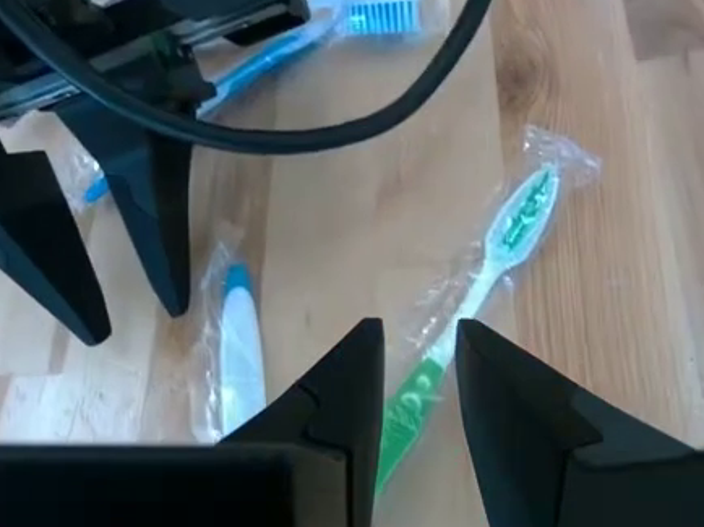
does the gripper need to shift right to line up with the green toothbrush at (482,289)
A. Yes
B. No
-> A
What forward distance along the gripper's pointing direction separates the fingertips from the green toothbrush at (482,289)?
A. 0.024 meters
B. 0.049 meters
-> B
